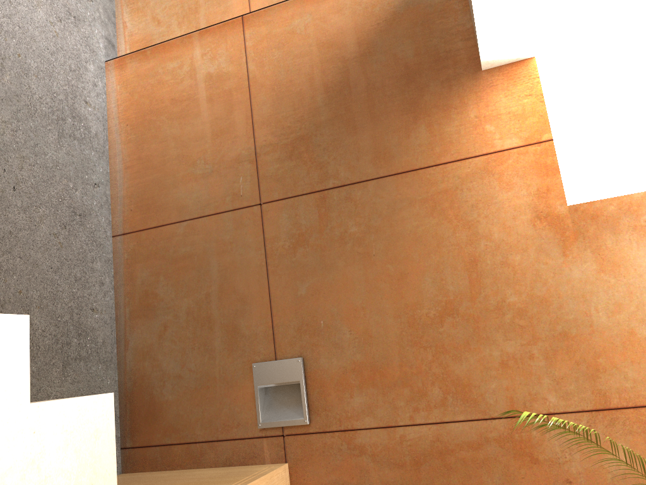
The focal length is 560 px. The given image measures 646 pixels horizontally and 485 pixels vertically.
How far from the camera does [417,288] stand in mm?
2163

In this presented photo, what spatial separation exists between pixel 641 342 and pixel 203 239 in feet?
5.80

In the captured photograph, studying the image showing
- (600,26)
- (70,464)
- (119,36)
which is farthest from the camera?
(119,36)

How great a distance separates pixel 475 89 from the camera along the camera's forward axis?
221 cm

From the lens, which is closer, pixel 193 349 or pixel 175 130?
pixel 193 349

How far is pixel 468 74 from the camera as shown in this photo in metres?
2.23

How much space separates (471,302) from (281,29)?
4.87ft

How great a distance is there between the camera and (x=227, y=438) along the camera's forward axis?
91.6 inches

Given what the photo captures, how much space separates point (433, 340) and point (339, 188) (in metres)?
0.73

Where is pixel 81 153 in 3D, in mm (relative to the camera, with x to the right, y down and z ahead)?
(-1120, -413, 2590)

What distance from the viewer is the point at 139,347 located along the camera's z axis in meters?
2.54

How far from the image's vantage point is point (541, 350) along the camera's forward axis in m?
1.98

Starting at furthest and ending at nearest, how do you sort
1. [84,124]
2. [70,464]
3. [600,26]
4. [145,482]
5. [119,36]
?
[119,36]
[84,124]
[145,482]
[600,26]
[70,464]

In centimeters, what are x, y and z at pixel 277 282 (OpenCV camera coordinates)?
(-19, 17, 236)

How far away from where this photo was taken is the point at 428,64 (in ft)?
7.54

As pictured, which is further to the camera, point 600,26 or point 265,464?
point 265,464

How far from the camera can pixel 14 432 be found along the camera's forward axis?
109 centimetres

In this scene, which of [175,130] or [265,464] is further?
[175,130]

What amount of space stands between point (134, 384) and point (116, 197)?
2.93 feet

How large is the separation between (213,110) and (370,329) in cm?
126

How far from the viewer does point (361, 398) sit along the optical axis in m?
2.17

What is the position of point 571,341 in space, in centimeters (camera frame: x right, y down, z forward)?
(87, 35, 196)

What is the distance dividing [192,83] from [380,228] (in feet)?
3.90
